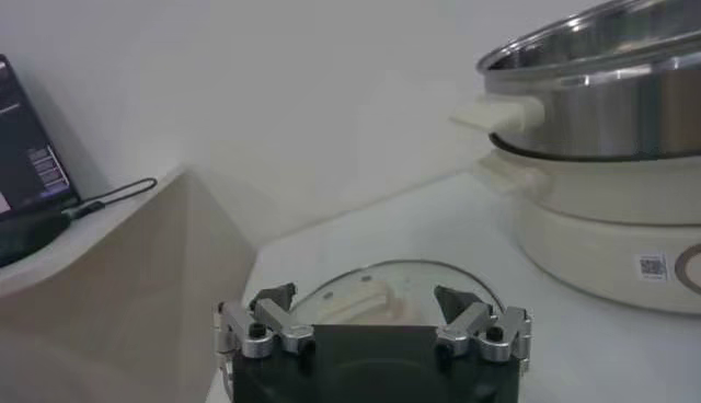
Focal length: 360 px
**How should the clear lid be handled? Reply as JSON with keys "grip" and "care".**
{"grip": "hold it by its handle", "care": "move gently and avoid knocking the glass"}

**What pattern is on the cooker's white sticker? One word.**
QR

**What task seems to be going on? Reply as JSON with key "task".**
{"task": "possibly picking up or setting down a pot lid"}

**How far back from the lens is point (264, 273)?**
About 0.602 m.

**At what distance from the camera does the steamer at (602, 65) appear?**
About 0.230 m.

